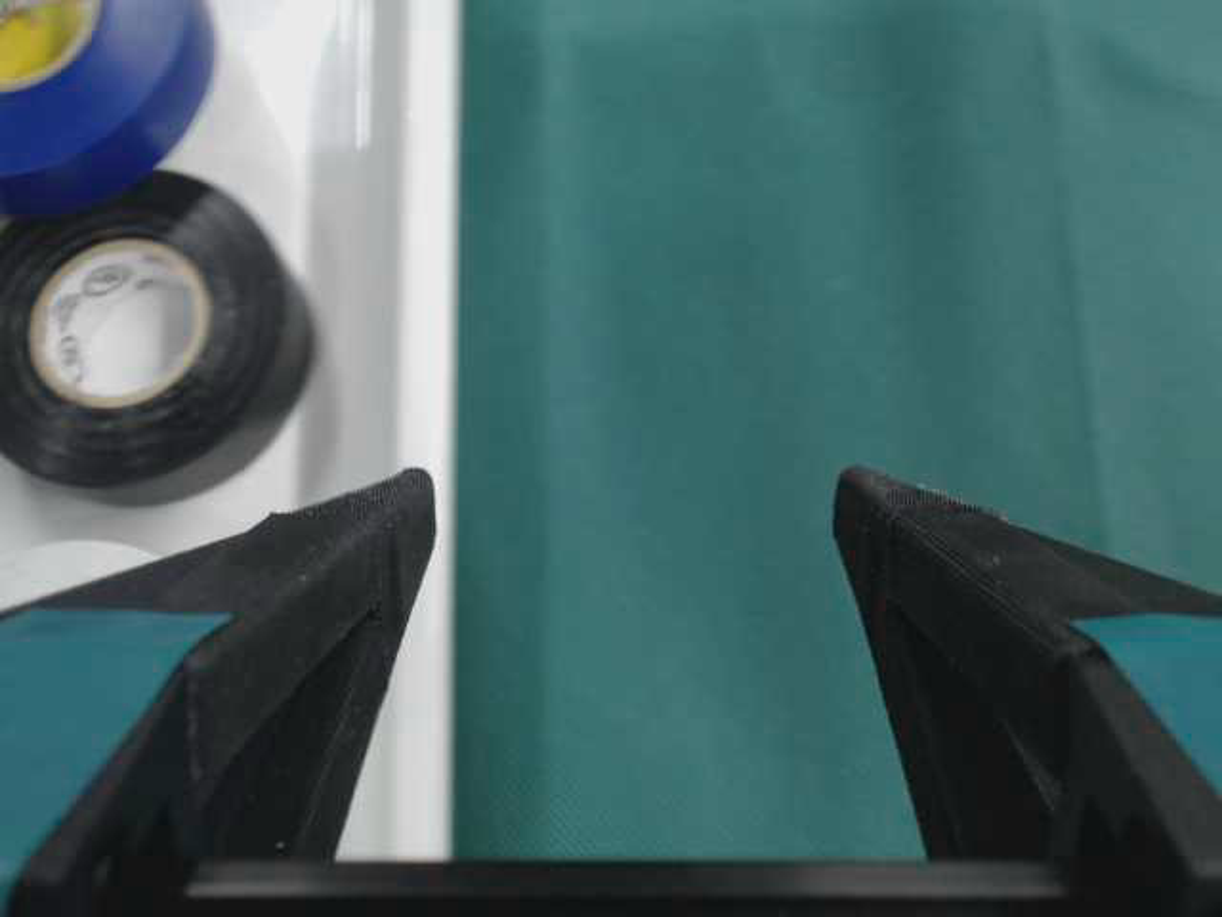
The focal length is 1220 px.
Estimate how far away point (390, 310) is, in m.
0.229
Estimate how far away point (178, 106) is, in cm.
25.5
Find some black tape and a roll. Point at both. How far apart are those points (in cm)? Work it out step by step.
Black tape: at (243, 381), depth ≈ 24.7 cm
Roll: at (155, 319), depth ≈ 27.1 cm
Gap across the image ≈ 3.0 cm
Depth gap = 27.1 − 24.7 = 2.4 cm
Total distance = √(gap across the image² + depth gap²) = √(3.0² + 2.4²) = 3.8 cm
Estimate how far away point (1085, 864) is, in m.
0.086
